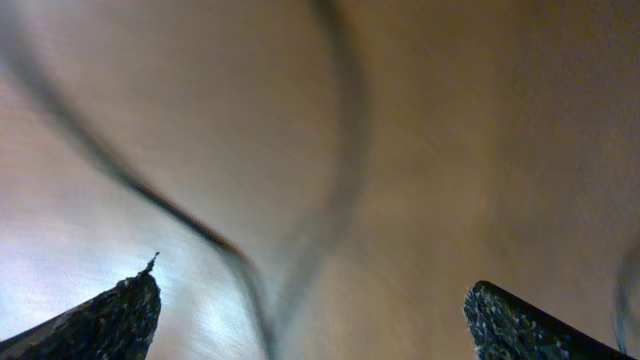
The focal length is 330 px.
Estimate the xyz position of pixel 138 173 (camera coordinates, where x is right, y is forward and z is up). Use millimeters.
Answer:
(-95, 168, 4)

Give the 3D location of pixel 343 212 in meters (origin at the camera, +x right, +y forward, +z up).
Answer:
(0.013, 0.184, -0.018)

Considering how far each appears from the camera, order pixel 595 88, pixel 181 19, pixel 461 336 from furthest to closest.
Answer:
1. pixel 461 336
2. pixel 595 88
3. pixel 181 19

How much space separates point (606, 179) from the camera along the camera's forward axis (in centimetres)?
18.4

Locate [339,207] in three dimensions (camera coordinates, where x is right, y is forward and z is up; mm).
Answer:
(10, 182, -15)

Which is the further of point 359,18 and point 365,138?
point 365,138

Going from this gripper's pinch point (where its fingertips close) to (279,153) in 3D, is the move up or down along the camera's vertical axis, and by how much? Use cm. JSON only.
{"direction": "up", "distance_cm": 4.8}

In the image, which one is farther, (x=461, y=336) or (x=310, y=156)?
(x=461, y=336)

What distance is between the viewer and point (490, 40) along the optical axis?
149 mm

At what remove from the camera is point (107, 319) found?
0.071m

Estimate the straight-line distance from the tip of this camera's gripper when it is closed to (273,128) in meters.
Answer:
0.092

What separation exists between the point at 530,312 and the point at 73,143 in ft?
0.647

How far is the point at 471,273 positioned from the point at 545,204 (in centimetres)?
6.1

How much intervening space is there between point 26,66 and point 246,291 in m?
0.159

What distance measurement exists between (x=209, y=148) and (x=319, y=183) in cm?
6.0

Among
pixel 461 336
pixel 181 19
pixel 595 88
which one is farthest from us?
pixel 461 336

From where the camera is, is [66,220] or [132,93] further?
[66,220]

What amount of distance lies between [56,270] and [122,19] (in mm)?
151

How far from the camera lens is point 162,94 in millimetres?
152

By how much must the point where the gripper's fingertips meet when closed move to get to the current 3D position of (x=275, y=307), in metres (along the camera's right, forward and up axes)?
(-0.029, 0.116, -0.049)

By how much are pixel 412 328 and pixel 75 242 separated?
0.720ft

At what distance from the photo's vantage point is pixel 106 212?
6.94 inches

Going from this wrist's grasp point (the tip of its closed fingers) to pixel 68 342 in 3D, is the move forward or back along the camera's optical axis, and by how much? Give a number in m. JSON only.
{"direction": "back", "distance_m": 0.035}

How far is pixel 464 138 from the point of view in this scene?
169 millimetres

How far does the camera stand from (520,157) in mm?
176

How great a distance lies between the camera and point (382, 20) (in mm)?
143

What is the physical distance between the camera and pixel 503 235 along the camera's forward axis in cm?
19.7
